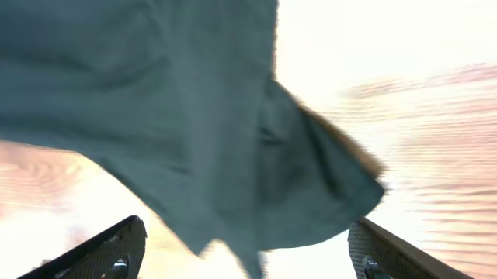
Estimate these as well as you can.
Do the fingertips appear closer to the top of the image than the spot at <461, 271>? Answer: Yes.
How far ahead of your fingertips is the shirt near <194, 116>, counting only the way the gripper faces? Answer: 0.167 m.
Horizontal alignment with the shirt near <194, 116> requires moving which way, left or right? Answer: Left.
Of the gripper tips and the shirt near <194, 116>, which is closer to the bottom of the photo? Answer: The gripper tips.
